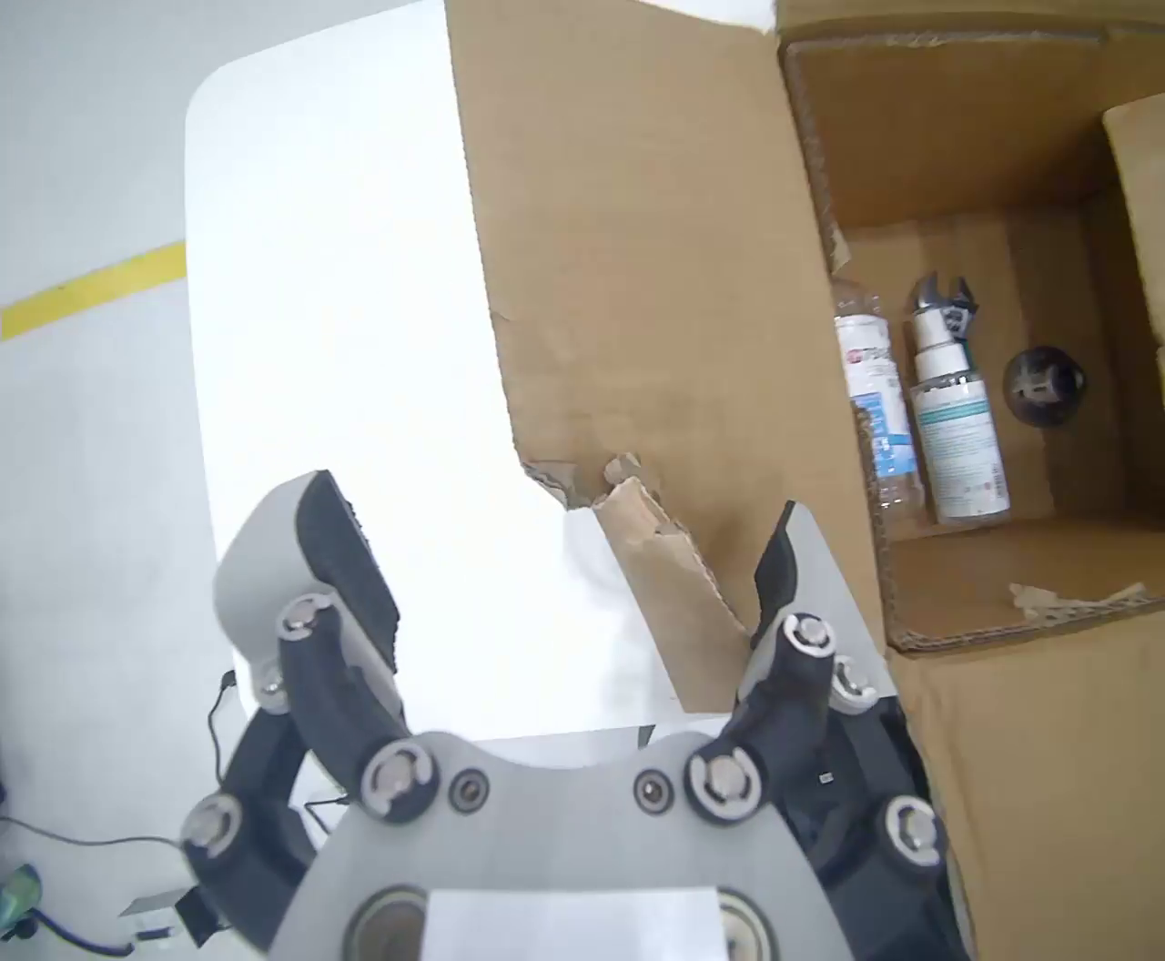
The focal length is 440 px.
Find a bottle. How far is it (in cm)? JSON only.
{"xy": [952, 411], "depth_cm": 26.2}
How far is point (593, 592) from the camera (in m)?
0.317
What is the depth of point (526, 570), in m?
0.322
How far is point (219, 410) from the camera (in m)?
0.347
